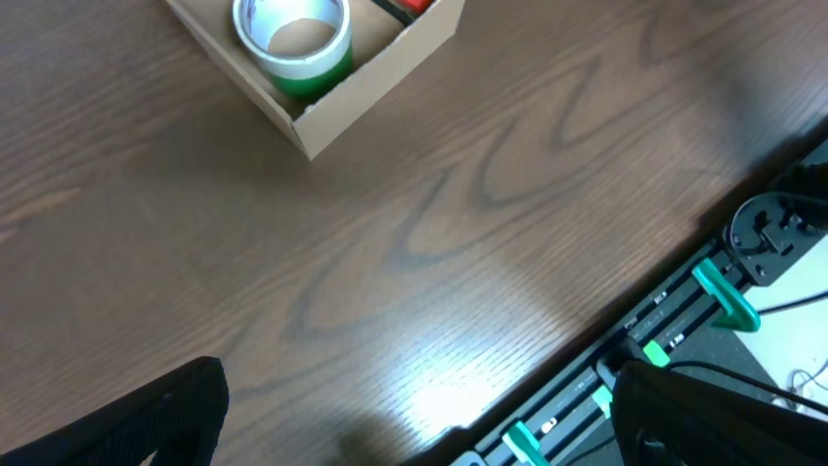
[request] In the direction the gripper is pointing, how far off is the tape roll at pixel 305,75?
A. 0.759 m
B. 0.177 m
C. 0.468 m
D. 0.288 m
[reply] D
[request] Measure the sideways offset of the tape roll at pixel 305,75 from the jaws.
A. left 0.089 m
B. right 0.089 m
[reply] A
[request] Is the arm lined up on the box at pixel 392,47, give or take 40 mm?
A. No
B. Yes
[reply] A
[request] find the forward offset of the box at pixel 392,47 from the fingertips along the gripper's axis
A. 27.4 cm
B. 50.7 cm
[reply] A
